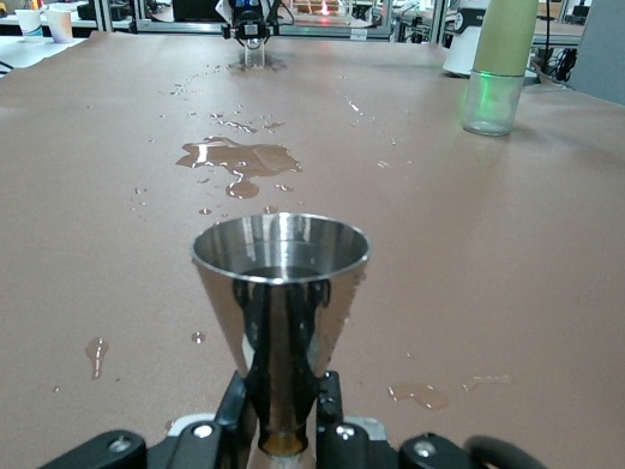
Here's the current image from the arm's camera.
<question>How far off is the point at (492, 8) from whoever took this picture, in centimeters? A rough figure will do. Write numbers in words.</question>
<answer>sixty-two centimetres</answer>
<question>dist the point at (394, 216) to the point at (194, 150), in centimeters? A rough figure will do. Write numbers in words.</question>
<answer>twenty-six centimetres</answer>
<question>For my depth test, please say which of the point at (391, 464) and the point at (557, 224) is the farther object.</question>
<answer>the point at (557, 224)</answer>
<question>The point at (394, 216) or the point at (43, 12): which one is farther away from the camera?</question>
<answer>the point at (43, 12)</answer>
